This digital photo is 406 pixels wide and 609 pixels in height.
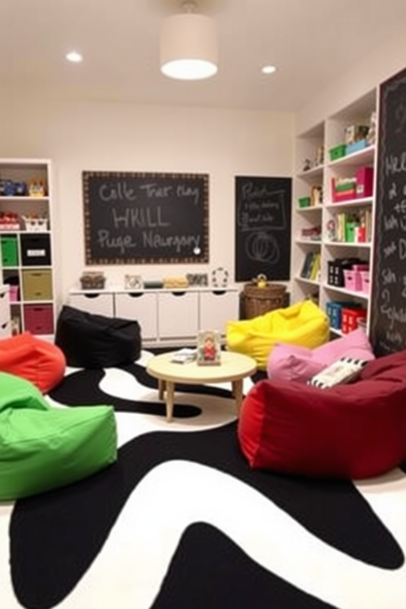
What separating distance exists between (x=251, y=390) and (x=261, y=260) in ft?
10.5

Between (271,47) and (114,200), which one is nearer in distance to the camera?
(271,47)

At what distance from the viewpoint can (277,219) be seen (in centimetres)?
549

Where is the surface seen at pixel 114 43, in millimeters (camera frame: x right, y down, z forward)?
(-667, -1971, 3516)

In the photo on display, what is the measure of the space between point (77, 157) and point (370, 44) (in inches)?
120

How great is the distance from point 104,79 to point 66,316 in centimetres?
222

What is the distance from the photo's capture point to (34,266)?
470cm

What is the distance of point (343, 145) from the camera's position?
4262 millimetres

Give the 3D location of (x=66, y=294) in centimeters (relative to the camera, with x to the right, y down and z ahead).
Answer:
(-152, -11, 516)

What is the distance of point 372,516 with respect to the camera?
2066 millimetres

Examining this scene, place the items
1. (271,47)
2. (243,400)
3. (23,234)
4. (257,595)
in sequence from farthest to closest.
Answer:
(23,234)
(271,47)
(243,400)
(257,595)

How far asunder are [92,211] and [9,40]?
1900mm

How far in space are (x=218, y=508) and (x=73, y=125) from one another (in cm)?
428

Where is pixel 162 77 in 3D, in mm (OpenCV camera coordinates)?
(-369, -2076, 4250)

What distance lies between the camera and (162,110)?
201 inches

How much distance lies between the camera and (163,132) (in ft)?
16.9

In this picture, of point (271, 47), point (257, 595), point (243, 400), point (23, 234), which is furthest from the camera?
point (23, 234)

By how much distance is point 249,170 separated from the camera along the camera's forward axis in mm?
5395

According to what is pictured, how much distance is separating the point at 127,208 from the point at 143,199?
20cm

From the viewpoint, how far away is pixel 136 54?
3.70 meters

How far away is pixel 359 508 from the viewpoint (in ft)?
6.97

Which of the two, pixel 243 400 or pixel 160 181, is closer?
pixel 243 400

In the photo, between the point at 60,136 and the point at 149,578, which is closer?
the point at 149,578
